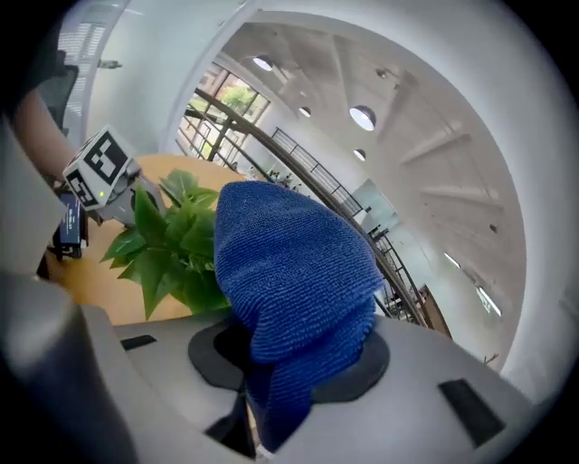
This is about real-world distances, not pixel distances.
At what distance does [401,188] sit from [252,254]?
608.3cm

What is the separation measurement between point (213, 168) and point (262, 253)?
756mm

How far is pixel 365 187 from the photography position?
4923 mm

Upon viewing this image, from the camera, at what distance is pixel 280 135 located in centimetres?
522.9

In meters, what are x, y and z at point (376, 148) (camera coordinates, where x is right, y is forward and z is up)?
(3.116, 3.990, 3.061)

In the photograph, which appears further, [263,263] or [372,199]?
[372,199]

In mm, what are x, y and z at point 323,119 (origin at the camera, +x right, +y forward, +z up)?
(1262, 4266, 4345)

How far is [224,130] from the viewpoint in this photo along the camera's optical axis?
102.3 cm

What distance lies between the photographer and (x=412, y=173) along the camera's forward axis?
3711 mm

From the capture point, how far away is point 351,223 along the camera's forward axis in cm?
86.4

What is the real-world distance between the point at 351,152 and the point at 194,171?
18.321 ft

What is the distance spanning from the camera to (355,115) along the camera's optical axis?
5.870ft

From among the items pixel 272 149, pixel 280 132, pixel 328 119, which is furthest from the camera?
pixel 280 132

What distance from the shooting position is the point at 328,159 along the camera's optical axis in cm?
502.4

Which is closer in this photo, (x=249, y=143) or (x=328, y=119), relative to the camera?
(x=328, y=119)

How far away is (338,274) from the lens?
0.07m

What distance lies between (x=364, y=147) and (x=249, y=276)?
5.88 metres

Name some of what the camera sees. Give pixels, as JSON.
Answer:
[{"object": "plant", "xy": [166, 240]}]
